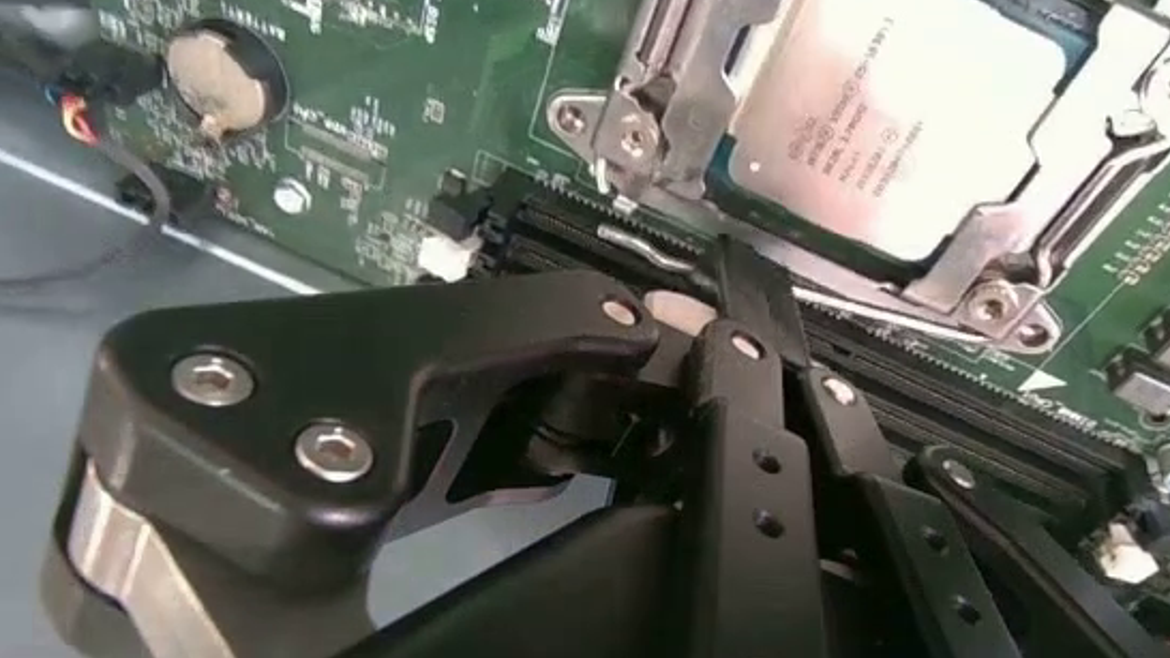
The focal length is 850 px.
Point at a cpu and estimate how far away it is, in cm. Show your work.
Pixel: (920, 88)
Endpoints: (771, 48), (1024, 175)
Size in the image = sqrt((1024 - 771)**2 + (175 - 48)**2) = 283 px
True size ~ 4.5 cm
Depth = focal length * true size / size in the image = 850 * 4.5 / 283 = 13.5 cm
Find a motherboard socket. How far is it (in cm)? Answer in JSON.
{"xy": [641, 125], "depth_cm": 14.5}
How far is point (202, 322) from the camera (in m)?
0.074
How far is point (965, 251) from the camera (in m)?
0.145
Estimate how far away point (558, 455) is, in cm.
10.9
